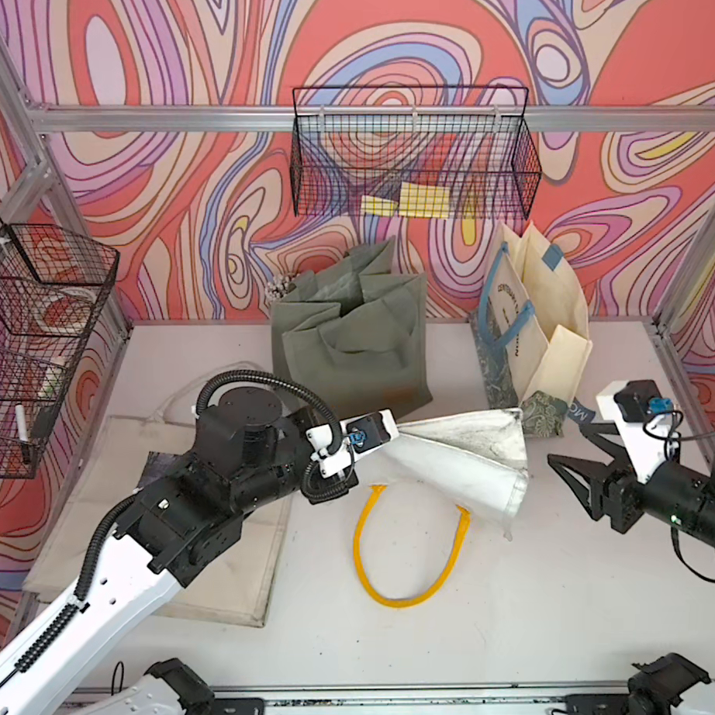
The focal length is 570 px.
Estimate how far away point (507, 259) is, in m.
1.089
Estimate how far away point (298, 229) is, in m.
1.100
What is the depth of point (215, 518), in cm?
48.8
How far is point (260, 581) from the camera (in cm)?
85.1
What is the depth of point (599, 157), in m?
1.000
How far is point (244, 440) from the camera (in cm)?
49.1
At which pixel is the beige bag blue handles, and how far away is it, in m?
(532, 338), 0.921 m
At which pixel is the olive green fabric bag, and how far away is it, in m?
(349, 328), 0.843 m
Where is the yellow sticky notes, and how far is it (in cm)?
(424, 199), 93.6 cm
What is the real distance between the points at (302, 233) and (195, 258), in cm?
22.6
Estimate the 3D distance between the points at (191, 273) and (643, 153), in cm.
88.0
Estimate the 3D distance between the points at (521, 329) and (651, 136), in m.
0.394
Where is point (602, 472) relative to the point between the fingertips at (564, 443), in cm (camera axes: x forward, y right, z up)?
-8.7, 0.7, -1.7
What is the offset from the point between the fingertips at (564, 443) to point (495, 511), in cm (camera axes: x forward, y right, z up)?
4.4, -6.6, -8.5
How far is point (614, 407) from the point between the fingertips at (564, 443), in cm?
11.8
